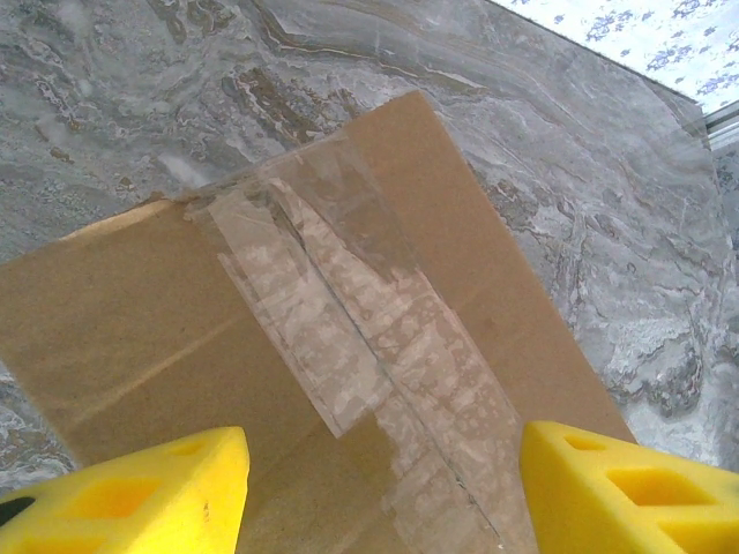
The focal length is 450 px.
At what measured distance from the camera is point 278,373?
0.359 feet

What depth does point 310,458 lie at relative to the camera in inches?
4.25

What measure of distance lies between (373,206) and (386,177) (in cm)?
1.1

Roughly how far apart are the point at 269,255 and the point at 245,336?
2.1 cm

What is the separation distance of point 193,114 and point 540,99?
0.347 metres

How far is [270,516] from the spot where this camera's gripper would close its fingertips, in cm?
3.3

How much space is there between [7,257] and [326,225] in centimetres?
19.8

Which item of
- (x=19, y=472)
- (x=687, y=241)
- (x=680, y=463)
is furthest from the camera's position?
(x=687, y=241)

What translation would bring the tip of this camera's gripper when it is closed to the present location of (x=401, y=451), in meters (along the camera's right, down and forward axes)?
(0.006, 0.011, 0.026)

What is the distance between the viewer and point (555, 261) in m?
0.418

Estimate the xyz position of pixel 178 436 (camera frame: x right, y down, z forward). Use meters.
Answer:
(-0.043, 0.035, 0.098)

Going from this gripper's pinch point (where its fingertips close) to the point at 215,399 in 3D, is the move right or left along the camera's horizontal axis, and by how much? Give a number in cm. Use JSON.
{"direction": "left", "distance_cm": 3.7}

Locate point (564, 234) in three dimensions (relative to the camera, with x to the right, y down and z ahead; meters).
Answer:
(0.181, -0.041, 0.432)

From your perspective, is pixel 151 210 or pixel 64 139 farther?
pixel 64 139

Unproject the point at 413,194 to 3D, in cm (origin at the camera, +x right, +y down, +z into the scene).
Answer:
(1.2, -2.5, 13.9)

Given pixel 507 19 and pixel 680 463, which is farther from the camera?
pixel 507 19

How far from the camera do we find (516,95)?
448 millimetres

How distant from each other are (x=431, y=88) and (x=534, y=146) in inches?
4.83

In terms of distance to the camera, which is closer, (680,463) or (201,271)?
(680,463)

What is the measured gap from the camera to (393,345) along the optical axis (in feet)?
0.408

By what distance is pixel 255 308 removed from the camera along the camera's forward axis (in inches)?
4.34

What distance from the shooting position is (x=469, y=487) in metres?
0.125

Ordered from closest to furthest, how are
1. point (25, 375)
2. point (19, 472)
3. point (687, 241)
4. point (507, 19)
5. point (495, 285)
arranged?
point (25, 375), point (495, 285), point (19, 472), point (507, 19), point (687, 241)

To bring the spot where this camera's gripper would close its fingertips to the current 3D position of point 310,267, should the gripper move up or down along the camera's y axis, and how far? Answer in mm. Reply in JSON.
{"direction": "up", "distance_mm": 38}

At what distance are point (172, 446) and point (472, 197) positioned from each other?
11.3 centimetres

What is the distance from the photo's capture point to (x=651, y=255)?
1.631 feet

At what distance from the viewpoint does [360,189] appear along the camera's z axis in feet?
0.428
